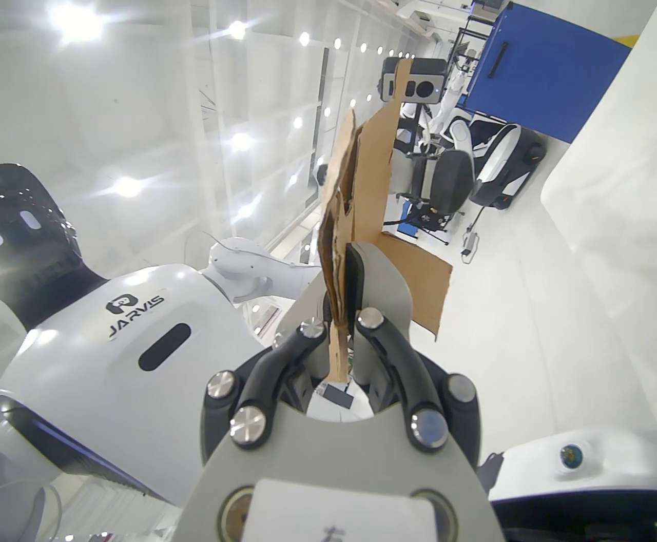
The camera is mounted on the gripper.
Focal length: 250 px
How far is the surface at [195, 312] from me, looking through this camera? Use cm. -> approximately 34.8 centimeters
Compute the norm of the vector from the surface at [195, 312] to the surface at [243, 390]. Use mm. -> approximately 328 millimeters
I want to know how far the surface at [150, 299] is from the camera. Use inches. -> approximately 12.4 inches
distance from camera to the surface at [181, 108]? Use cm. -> approximately 328.1 centimeters
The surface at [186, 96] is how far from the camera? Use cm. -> approximately 326.5 centimeters
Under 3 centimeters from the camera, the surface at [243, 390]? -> no
